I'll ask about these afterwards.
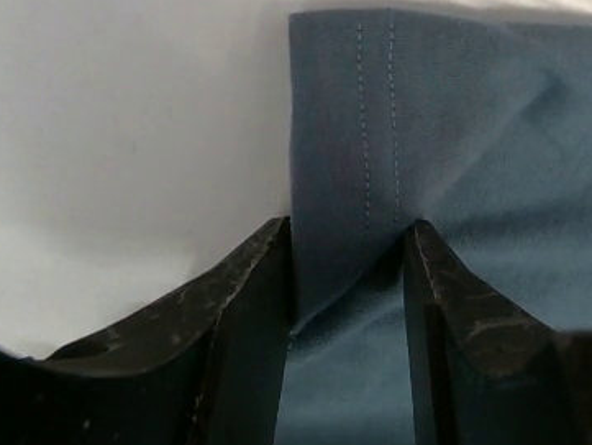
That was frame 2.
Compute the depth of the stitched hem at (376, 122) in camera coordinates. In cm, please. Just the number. 13.2
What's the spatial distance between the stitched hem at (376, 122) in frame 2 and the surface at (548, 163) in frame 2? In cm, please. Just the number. 4.1
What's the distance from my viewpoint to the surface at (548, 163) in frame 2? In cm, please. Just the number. 13.8
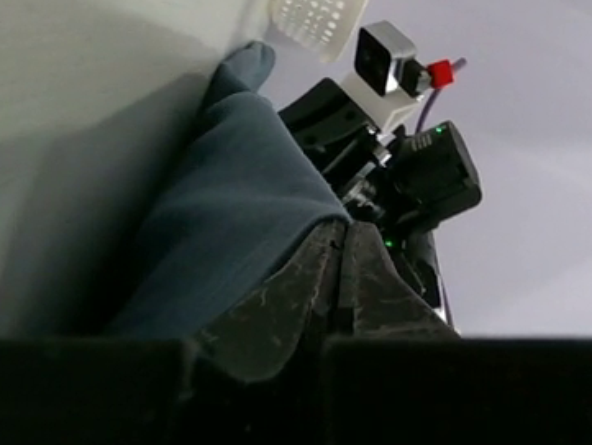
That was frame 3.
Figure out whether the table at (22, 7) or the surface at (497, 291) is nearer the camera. table at (22, 7)
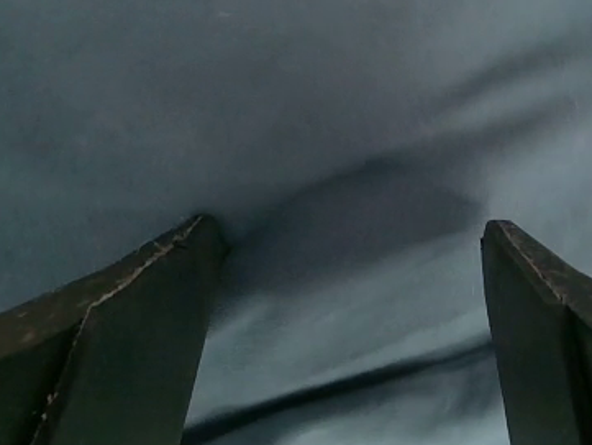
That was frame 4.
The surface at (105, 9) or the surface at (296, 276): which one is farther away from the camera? surface at (296, 276)
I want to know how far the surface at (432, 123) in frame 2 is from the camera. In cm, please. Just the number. 13.2
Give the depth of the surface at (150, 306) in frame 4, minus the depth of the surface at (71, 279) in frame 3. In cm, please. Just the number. -9.2
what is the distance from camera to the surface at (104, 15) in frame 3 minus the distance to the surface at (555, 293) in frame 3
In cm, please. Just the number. -91.8
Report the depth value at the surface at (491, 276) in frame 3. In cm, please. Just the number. 104.7
